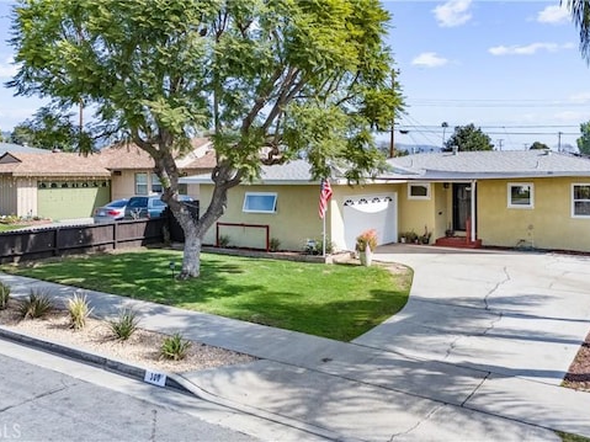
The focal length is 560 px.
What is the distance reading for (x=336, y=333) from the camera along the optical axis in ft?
31.4

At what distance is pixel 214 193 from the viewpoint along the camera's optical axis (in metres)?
14.0

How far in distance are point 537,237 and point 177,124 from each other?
14.3m

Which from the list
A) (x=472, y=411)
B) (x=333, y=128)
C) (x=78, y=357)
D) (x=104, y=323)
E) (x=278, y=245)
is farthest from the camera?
(x=278, y=245)

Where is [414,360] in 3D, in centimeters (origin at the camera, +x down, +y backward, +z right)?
(206, -824, 177)

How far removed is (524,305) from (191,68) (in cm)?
822

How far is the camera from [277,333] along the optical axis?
31.3 feet

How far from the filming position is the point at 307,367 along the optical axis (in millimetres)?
7947

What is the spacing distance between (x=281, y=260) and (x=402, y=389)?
34.1 feet

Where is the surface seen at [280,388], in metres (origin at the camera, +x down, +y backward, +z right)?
(2.17, -7.27, -0.19)

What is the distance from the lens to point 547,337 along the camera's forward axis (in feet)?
30.5

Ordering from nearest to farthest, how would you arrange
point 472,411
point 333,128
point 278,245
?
point 472,411, point 333,128, point 278,245

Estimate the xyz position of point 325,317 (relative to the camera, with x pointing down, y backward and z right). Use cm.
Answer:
(182, -1063, 59)

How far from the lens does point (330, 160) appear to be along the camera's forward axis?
44.9 feet

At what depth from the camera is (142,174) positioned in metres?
32.5

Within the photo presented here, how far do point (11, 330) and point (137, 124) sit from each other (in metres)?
4.25

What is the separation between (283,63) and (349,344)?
5836 mm

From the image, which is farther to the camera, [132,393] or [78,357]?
[78,357]

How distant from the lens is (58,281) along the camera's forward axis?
1362 centimetres

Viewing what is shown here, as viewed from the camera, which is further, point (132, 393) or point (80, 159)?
point (80, 159)

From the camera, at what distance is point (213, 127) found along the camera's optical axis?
12.0 m

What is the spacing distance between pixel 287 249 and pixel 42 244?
7.51 m
